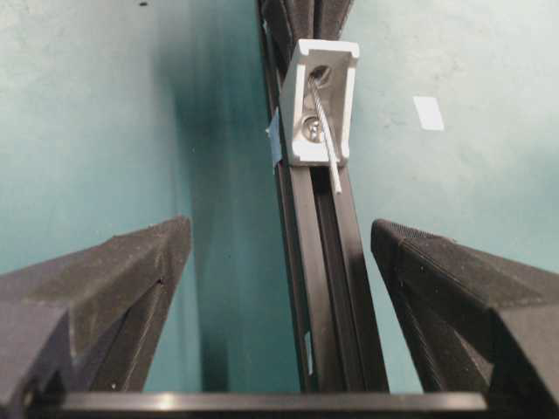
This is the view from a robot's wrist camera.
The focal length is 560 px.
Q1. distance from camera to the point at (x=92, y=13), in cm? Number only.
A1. 23.5

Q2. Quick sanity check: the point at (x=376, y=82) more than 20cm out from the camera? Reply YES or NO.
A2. YES.

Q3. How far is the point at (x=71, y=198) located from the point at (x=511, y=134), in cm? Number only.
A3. 18.8

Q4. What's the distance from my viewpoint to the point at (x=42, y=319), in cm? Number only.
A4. 9.2

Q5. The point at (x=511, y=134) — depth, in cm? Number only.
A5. 24.9

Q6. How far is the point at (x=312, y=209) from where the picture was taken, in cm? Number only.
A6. 16.8

